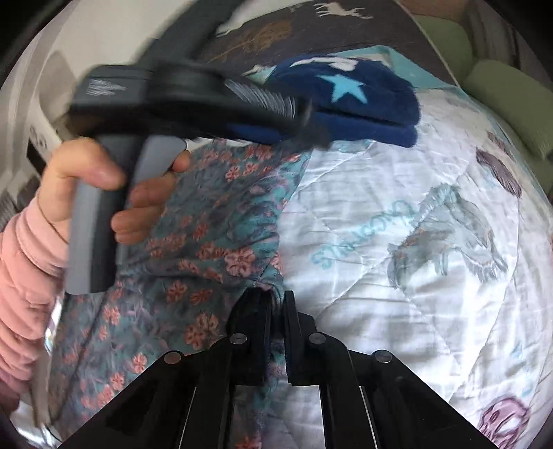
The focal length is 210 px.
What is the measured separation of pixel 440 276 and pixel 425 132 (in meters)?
0.257

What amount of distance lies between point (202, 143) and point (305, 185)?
0.294 m

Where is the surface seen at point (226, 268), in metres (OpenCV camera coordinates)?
(-0.035, 0.017, 0.139)

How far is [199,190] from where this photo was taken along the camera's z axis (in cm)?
23.5

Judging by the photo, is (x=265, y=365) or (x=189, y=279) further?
(x=189, y=279)

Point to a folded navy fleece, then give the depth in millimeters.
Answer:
(359, 96), 170 millimeters

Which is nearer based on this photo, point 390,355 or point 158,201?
point 390,355

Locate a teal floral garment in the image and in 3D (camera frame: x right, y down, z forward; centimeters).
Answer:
(194,249), at (-6.9, 0.5, 16.6)

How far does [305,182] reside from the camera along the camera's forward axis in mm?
186

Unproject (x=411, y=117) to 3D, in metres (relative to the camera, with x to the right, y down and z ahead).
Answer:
(0.143, -0.135, 0.165)

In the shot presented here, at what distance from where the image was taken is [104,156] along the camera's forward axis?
7.8 centimetres

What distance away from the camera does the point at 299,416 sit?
0.257ft

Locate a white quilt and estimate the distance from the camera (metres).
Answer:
[397, 241], 0.126 metres

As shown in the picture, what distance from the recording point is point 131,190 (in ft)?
0.321

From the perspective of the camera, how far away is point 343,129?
0.688 feet

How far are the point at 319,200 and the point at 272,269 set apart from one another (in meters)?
0.072

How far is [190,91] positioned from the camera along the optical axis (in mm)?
67

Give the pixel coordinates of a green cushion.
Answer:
[508, 103]

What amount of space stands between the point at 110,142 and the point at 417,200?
21.4cm

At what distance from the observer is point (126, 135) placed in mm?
82
